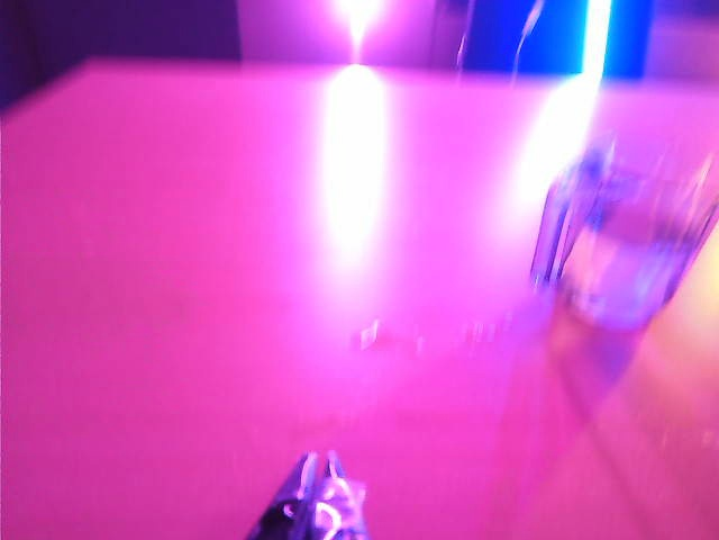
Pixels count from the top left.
In this picture, the mug located at column 626, row 251 is left of the gripper or right?

right

Give me the depth of the mug located at column 626, row 251. Answer in cm.

29.3 cm

